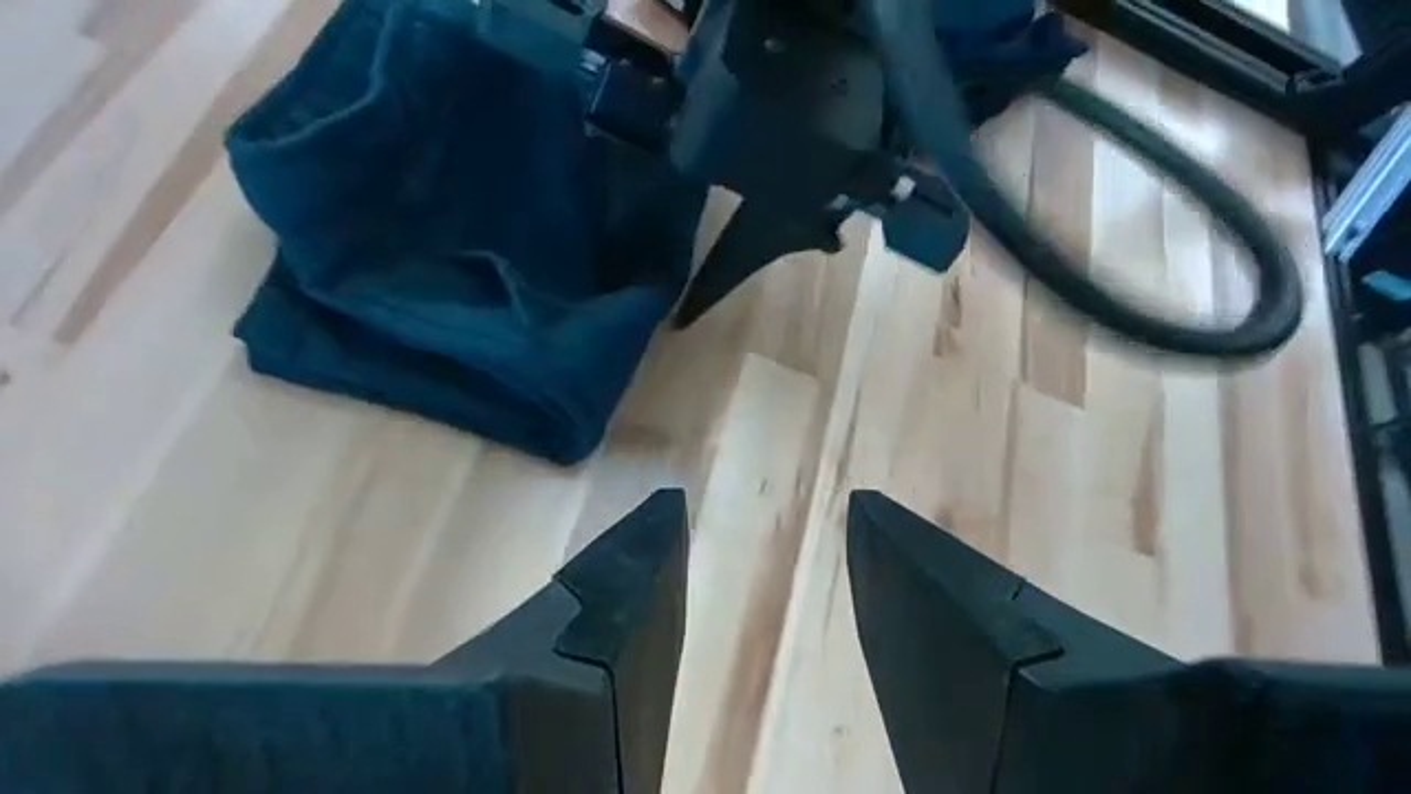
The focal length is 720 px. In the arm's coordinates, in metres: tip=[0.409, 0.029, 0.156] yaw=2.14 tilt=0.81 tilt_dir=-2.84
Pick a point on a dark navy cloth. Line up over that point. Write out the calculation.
Dark navy cloth: at (468, 294)
Where the gripper would land: (617, 641)
Offset right in the image ≈ -0.065 m
Offset up in the image ≈ 0.113 m
Image right, in the arm's axes = (cos(yaw), sin(yaw)) = (cos(2.14), sin(2.14)) = (-0.539, 0.842)
Image up, in the arm's axes = (-sin(yaw), cos(yaw)) = (-0.842, -0.539)
Move = offset right × image right + offset up × image up = -0.065 × (-0.539, 0.842) + 0.113 × (-0.842, -0.539) = (-0.060, -0.116) m
Target = tip + move = (0.409, 0.029) + (-0.060, -0.116) = (0.349, -0.087) m
Length of the move = √((-0.060)² + (-0.116)²) = 0.131 m
Already lined up (within 0.02 m)? 0.131 ≥ 0.02, so no
